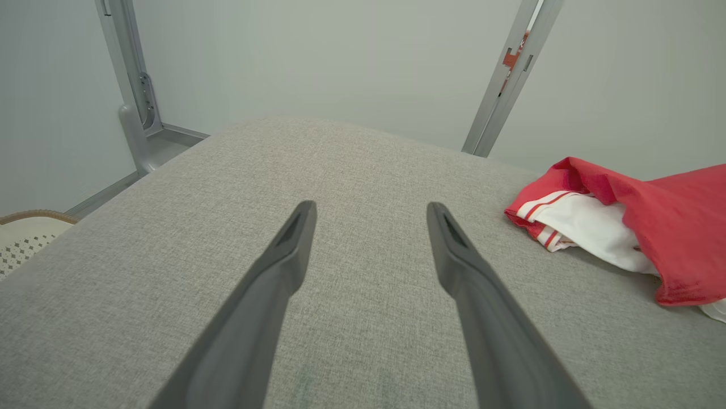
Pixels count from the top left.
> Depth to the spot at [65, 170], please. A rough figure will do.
approximately 53 centimetres
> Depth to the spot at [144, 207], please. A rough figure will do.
approximately 25 centimetres
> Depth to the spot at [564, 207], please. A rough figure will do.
approximately 28 centimetres
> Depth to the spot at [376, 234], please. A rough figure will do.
approximately 25 centimetres
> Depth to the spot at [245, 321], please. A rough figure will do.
approximately 6 centimetres
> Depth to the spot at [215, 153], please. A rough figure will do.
approximately 33 centimetres
